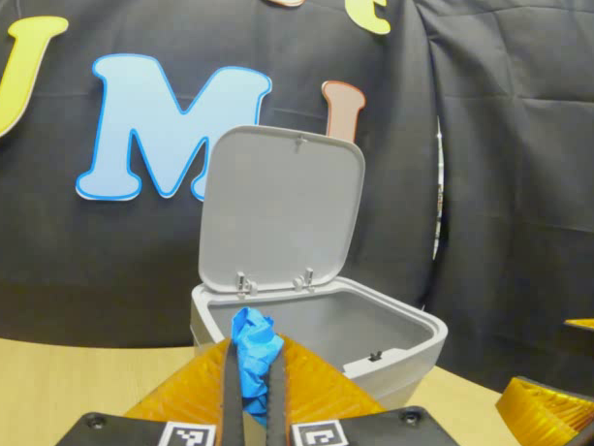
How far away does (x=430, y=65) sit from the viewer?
1021 millimetres

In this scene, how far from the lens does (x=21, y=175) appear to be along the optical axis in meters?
0.407

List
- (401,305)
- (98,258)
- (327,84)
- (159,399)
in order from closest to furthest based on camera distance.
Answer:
(159,399), (401,305), (98,258), (327,84)

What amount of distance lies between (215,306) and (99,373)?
0.416 m

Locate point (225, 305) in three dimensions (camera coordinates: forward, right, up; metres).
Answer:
(0.368, -0.086, -0.119)

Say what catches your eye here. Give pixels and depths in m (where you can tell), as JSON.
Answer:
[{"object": "crumpled blue paper", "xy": [256, 353], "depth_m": 0.118}, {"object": "wooden table", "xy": [18, 397]}]

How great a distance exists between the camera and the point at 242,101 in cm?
65.2

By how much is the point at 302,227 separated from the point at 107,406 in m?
0.521

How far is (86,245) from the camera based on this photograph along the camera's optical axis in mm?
516

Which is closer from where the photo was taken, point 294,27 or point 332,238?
point 332,238

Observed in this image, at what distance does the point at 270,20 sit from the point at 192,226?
0.634 m

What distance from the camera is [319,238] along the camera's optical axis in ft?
1.389

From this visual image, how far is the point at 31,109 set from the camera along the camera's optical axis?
388mm

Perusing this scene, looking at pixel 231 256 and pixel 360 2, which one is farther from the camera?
pixel 360 2

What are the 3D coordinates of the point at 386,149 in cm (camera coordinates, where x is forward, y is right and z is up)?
(95.2, 29.5, 26.1)

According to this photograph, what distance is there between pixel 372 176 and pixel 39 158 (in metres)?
0.880

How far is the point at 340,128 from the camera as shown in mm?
843

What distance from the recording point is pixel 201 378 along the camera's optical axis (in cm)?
9.4
